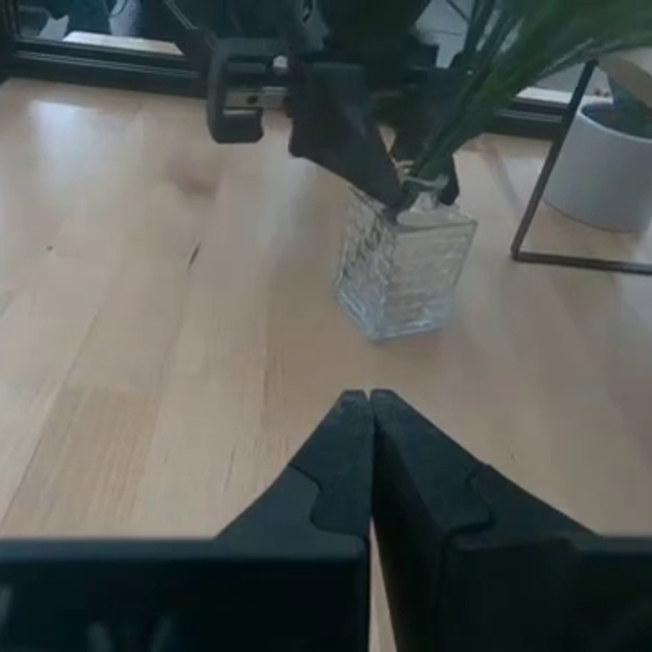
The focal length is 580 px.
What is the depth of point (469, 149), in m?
0.561
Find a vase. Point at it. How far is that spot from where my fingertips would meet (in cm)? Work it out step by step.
Where the fingertips would meet: at (373, 423), depth ≈ 10.9 cm
Vase: at (408, 247), depth ≈ 29.9 cm
Forward = object depth - fingertip depth = 29.9 - 10.9 = 19.0 cm
Right of the fingertips ≈ 3.6 cm
Down from the fingertips ≈ -5.8 cm
Total distance = sqrt(forward^2 + right^2 + down^2) = sqrt(19.0^2 + 3.6^2 + (-5.8)^2) = 20.2 cm
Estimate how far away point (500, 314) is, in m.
0.359
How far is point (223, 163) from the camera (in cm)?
47.2
